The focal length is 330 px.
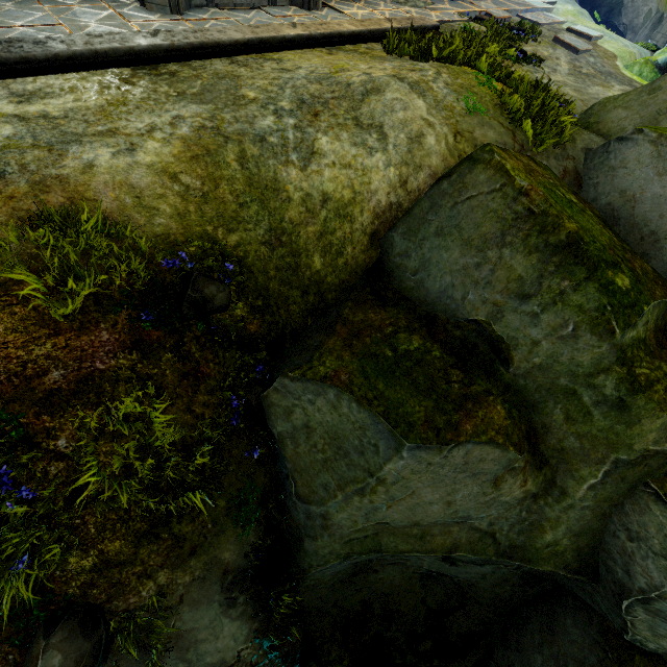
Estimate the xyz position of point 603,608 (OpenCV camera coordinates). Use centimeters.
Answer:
(391, 397, 482)

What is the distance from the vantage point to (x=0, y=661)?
113 inches

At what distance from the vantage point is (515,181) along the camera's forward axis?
160 inches

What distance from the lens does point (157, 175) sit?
14.3 ft

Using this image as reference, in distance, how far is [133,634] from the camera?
3471 mm

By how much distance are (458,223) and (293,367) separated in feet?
9.49

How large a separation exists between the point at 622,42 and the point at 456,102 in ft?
43.4

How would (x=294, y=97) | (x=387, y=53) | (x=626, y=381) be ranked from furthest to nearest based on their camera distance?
(x=387, y=53) > (x=294, y=97) > (x=626, y=381)

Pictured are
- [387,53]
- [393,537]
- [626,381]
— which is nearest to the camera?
[626,381]

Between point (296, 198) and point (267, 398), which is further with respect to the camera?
point (296, 198)

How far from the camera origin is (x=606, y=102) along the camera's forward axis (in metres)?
6.89

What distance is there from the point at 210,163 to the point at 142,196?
3.45 ft

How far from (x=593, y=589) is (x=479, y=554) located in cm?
174

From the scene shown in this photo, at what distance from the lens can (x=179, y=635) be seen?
12.9ft

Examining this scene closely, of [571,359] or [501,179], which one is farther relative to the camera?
[501,179]

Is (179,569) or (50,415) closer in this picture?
(50,415)

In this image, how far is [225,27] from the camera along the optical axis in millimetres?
6551

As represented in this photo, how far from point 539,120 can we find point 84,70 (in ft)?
24.4

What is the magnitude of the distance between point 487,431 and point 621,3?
81.4ft

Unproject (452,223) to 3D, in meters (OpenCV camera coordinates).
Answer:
(1.61, -1.48, 4.50)

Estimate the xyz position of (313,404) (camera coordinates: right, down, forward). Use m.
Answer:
(-0.26, 0.91, 4.27)

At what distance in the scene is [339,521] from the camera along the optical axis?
472cm

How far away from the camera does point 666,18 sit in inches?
975
